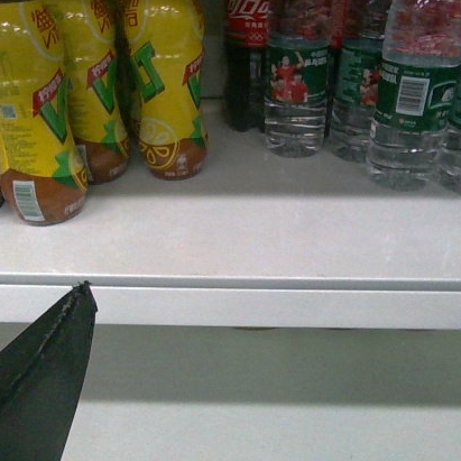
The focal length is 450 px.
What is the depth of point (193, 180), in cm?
44.2
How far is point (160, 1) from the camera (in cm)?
35.4
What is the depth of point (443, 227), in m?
0.371
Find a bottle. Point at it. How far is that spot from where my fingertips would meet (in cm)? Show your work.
Where the fingertips would meet: at (274, 304), depth ≈ 10.0 cm
Bottle: at (430, 15), depth ≈ 34.7 cm
Ahead = object depth - fingertip depth = 34.7 - 10.0 = 24.7 cm
Right of the fingertips ≈ 14.2 cm
Down from the fingertips ≈ -16.9 cm
Distance = sqrt(ahead^2 + right^2 + down^2) = sqrt(24.7^2 + 14.2^2 + (-16.9)^2) = 33.1 cm
